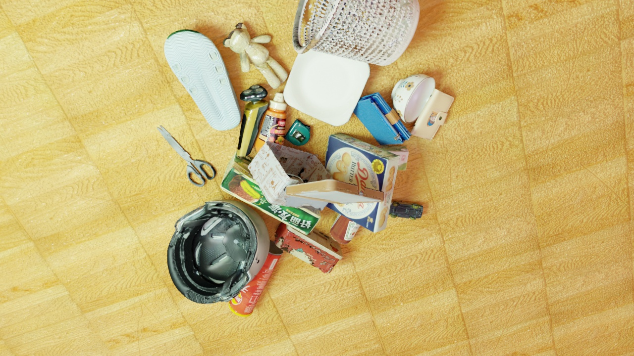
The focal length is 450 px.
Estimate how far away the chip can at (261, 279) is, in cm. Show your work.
Opposite edges: (279, 248), (235, 313)
Real size parallel to the image plane ≈ 21.0 cm
Apparent size = √((279 − 235)² + (313 − 248)²) = 78 px
Depth = focal length × real size ÷ apparent size = 450 × 21.0 ÷ 78 = 121.2 cm
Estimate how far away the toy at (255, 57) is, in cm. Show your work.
Opposite edges: (236, 25), (279, 85)
Real size parallel to the image plane ≈ 16.2 cm
Apparent size = √((279 − 236)² + (85 − 25)²) = 74 px
Depth = focal length × real size ÷ apparent size = 450 × 16.2 ÷ 74 = 98.5 cm
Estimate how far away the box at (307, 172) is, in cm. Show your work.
Opposite edges: (249, 164), (381, 201)
Real size parallel to the image plane ≈ 29.5 cm
Apparent size = √((381 − 249)² + (201 − 164)²) = 137 px
Depth = focal length × real size ÷ apparent size = 450 × 29.5 ÷ 137 = 96.9 cm
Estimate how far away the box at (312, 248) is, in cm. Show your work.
Opposite edges: (277, 227), (339, 260)
Real size parallel to the image plane ≈ 17.9 cm
Apparent size = √((339 − 277)² + (260 − 227)²) = 70 px
Depth = focal length × real size ÷ apparent size = 450 × 17.9 ÷ 70 = 115.1 cm
